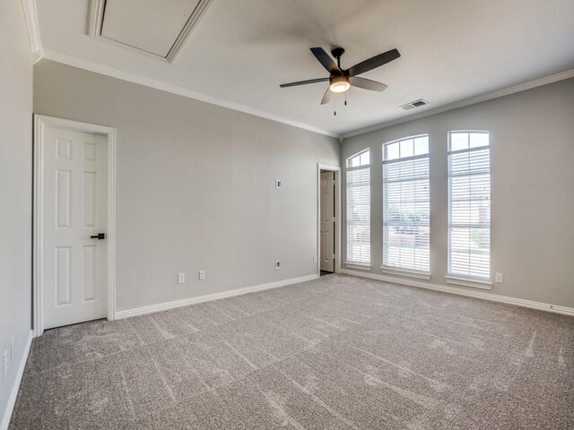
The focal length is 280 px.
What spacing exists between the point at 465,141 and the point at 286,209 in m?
3.00

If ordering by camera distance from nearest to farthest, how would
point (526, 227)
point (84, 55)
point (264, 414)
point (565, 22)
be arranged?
point (264, 414), point (565, 22), point (84, 55), point (526, 227)

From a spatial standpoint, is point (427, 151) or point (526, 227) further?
point (427, 151)

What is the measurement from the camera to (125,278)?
3281 millimetres

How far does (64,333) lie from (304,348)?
2421 mm

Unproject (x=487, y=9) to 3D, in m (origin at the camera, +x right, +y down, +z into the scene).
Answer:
(1.65, -1.69, 2.30)

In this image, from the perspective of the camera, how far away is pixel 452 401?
1.84m

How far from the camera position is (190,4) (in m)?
2.23

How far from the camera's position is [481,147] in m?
4.10

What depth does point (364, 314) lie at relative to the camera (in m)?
3.43

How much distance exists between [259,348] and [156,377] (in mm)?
856

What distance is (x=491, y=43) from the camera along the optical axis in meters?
2.76

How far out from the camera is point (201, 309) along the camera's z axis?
360 centimetres

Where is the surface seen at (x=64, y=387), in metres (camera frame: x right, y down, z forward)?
(-1.56, 1.21, 1.97)

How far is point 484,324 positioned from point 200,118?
434 cm

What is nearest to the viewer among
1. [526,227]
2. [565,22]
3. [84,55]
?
[565,22]

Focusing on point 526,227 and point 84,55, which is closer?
point 84,55

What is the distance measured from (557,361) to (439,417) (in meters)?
1.48

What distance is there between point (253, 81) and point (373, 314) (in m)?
3.26

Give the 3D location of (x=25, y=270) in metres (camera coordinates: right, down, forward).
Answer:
(-2.22, 0.47, 2.39)

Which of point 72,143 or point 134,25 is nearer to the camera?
point 134,25

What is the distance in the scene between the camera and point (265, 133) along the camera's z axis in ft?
15.4

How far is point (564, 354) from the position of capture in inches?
96.3
